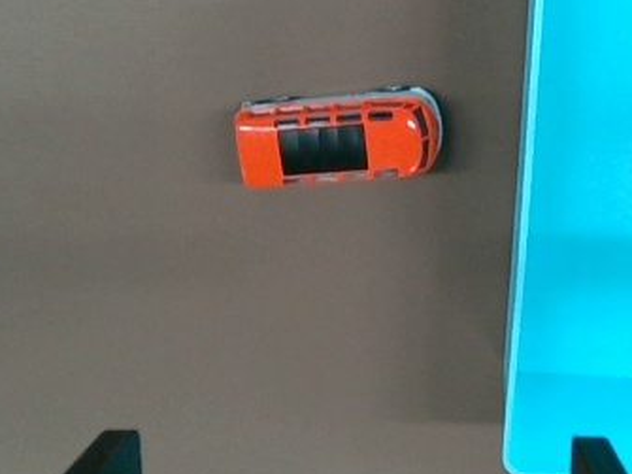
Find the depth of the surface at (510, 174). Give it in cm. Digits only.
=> 46.3
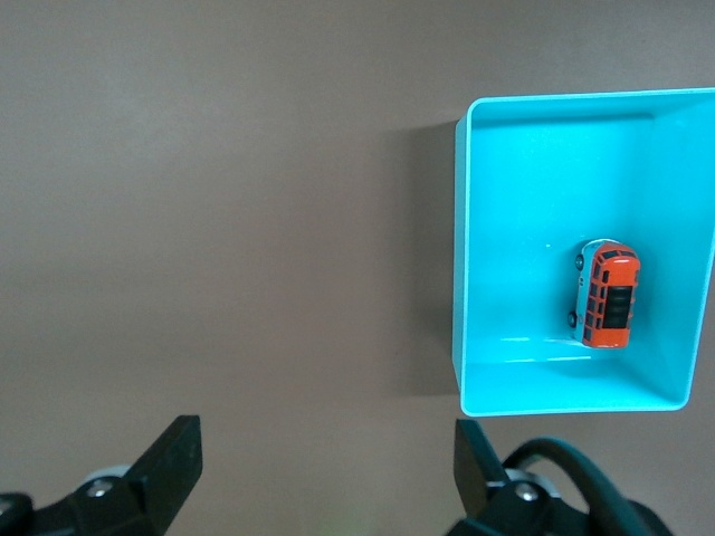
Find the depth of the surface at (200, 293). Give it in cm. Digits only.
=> 53.4
